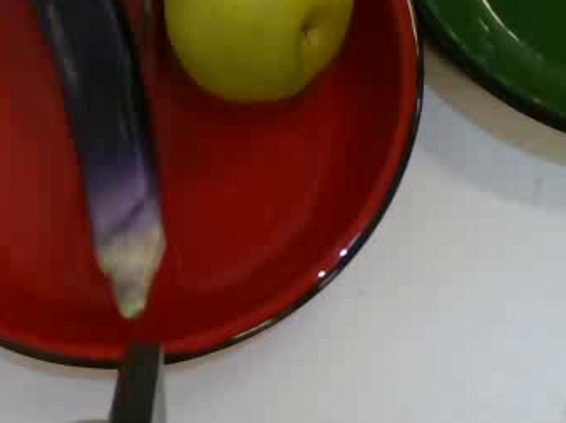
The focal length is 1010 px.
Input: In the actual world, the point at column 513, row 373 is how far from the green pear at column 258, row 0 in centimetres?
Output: Somewhere around 17.7 centimetres.
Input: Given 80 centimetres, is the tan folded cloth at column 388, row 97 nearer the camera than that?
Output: This photo doesn't show any tan folded cloth.
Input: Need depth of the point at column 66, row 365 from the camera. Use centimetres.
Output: The point at column 66, row 365 sits about 42.1 centimetres away.
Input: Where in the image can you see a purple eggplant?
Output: column 87, row 91
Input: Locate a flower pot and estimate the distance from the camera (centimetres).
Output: I don't see a flower pot.
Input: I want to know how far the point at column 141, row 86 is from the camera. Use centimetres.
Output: The depth is 41.5 centimetres.
